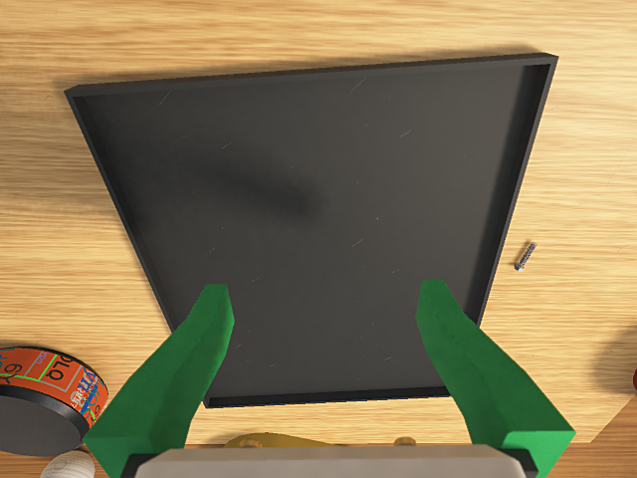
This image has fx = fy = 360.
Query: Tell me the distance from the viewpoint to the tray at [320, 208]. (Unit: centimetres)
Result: 17.8 cm
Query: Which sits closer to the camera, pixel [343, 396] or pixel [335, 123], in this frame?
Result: pixel [335, 123]
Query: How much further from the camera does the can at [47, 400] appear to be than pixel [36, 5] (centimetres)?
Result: 8.8 cm
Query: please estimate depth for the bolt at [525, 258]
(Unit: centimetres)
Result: 19.7 cm
